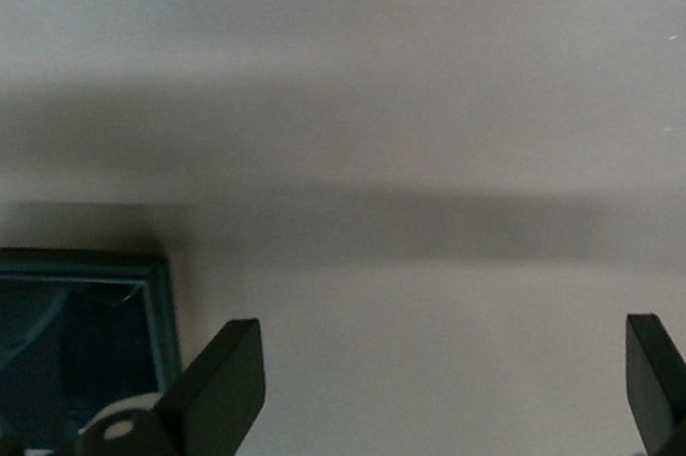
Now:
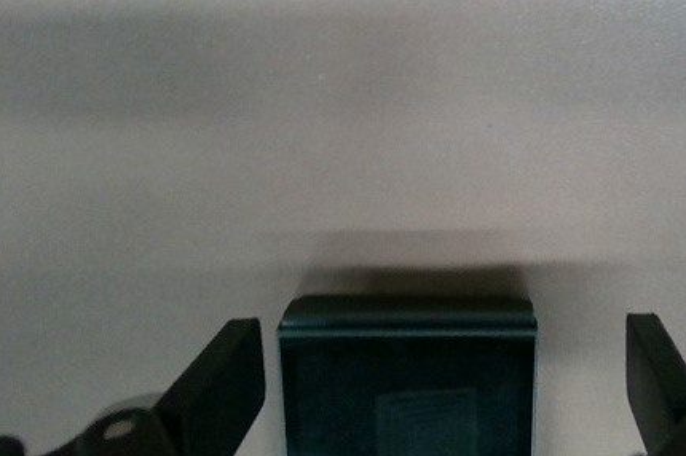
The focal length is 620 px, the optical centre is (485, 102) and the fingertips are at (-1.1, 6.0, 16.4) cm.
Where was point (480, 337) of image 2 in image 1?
[100, 283]
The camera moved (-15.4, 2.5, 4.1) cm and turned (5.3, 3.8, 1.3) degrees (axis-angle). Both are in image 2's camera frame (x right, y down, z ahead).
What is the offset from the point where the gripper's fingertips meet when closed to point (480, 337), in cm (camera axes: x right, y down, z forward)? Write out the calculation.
Same point in image 1: (100, 283)
Lens distortion: small
Corrected for the turn = (100, 283) rotated by (-5.3, -3.8, -1.3) degrees = (31, 367)
Disparity in x = 31 − 480 = -449 px
Pixels from centre = 31 − 485 = -454 px
Depth = (focal length × move right − pixels from centre × move ahead) ÷ disparity = (620 × (-15.4) − (-454) × 4.1) ÷ (-449) = (-9548 − (-1861.4)) ÷ (-449) = -7686.6 ÷ (-449) = 17.1 cm
Right of the camera = (x − centre x) × depth ÷ focal length = (480 − 485) × 17.1 ÷ 620 = -0.1 cm
Down from the camera = (y − centre y) × depth ÷ focal length = (337 − 102) × 17.1 ÷ 620 = 6.5 cm
Offset = (right, down, depth) − fingertips = (-0.1, 6.5, 17.1) − (-1.1, 6.0, 16.4) = (1.0, 0.5, 0.7) cm
Would closing now pinch that exact spot? maybe
